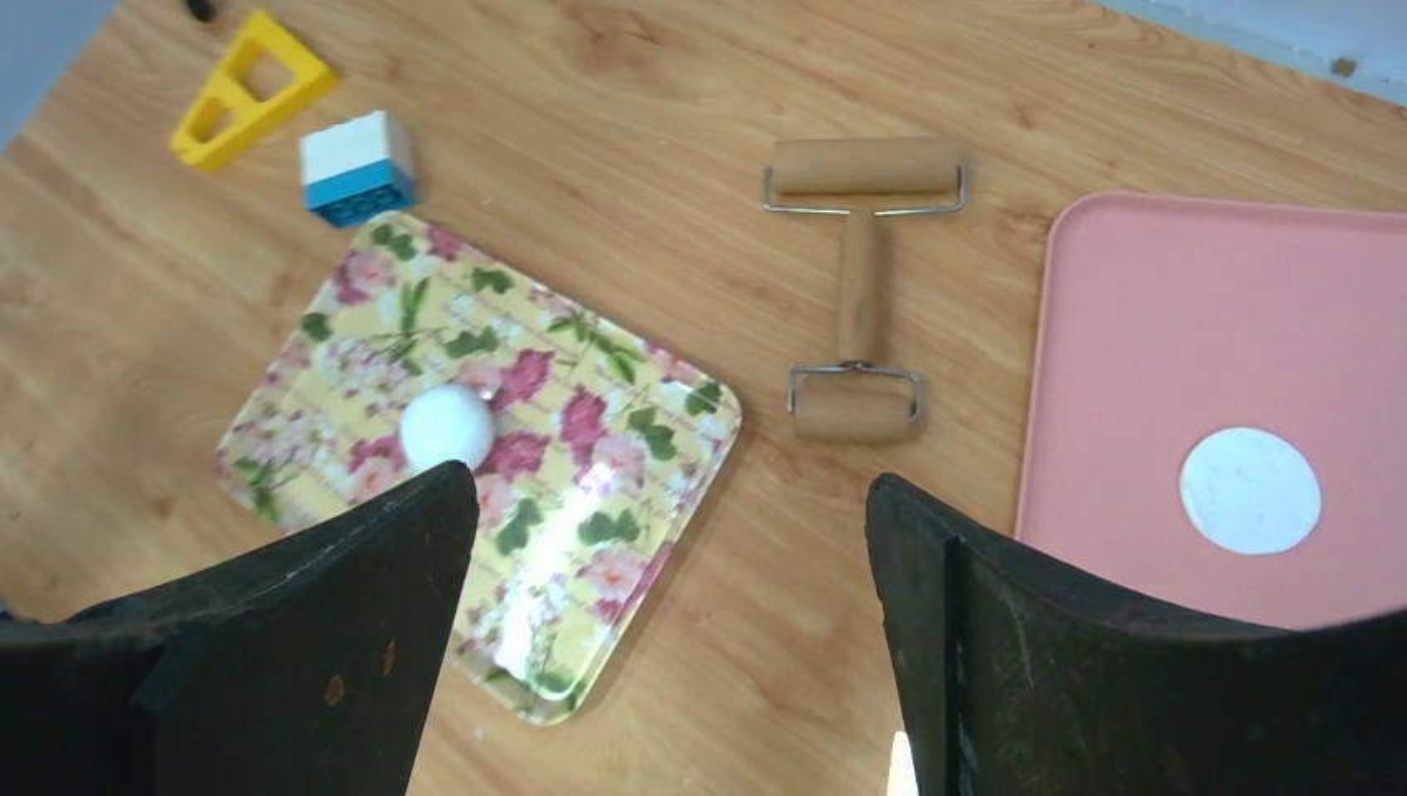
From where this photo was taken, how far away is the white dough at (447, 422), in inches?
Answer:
From the lens, the white dough at (447, 422) is about 16.2 in away.
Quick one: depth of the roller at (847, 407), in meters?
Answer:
The roller at (847, 407) appears at a camera distance of 0.385 m.
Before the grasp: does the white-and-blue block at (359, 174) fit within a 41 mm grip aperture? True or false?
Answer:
False.
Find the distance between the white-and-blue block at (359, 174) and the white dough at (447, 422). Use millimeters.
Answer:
Straight-line distance, the white-and-blue block at (359, 174) to the white dough at (447, 422): 191 mm.
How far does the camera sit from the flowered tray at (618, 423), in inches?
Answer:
The distance from the camera to the flowered tray at (618, 423) is 16.8 in.
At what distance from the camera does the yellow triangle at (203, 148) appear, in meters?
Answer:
The yellow triangle at (203, 148) sits 0.527 m from the camera.
